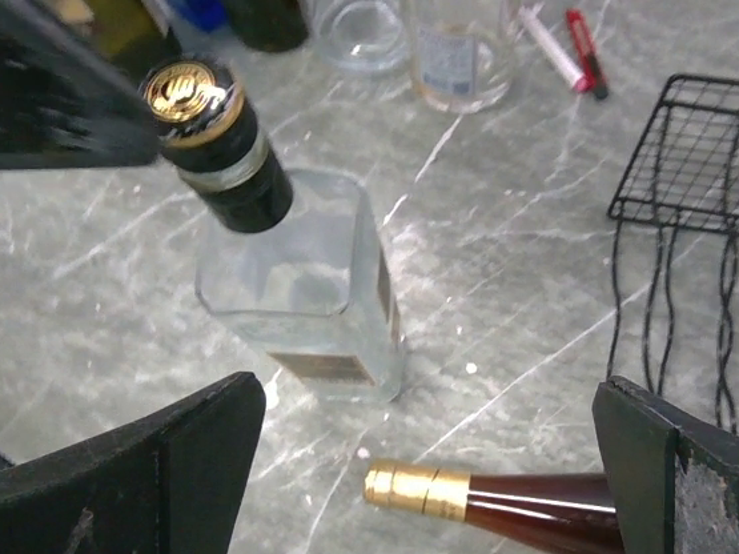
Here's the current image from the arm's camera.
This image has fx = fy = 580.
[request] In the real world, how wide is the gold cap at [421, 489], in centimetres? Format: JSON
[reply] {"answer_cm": 2.6}
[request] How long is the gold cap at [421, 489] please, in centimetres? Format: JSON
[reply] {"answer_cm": 6.1}
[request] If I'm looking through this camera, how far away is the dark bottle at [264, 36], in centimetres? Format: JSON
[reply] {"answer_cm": 48.7}
